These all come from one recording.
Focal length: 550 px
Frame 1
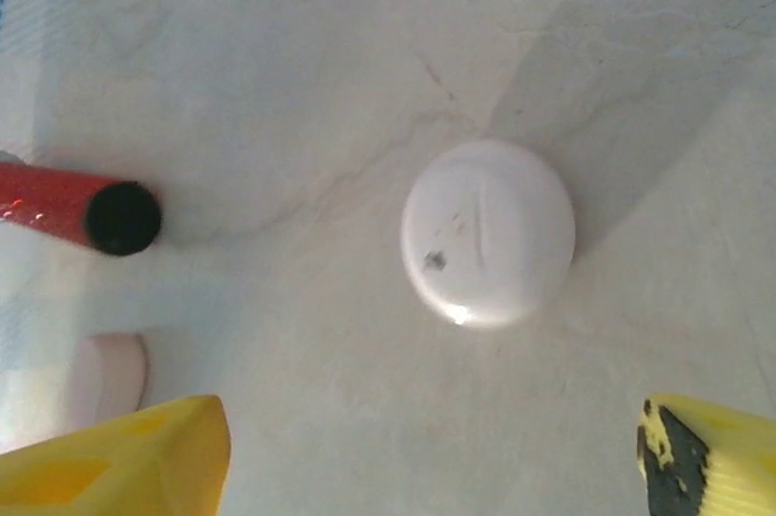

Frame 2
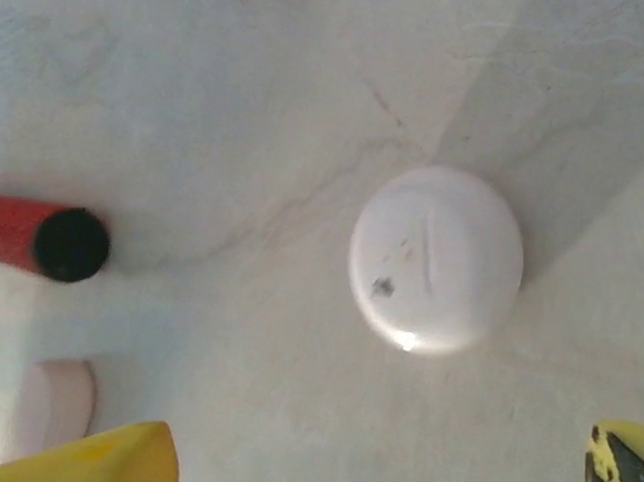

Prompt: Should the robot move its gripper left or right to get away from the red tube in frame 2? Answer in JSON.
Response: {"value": "right"}

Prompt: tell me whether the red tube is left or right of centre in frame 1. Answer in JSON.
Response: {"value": "left"}

